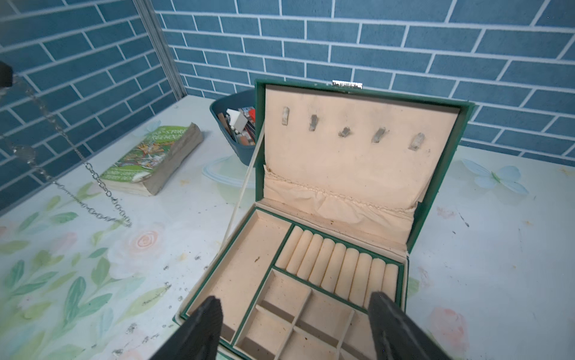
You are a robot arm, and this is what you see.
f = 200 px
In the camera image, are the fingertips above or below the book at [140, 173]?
Below
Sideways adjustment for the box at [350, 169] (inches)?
3.1 inches to the right
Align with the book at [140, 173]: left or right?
Left
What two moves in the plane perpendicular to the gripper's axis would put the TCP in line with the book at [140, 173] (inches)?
11.9 inches to the left and 2.8 inches down
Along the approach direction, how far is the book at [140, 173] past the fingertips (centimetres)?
30.7 centimetres
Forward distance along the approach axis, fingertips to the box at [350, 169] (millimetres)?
191 millimetres
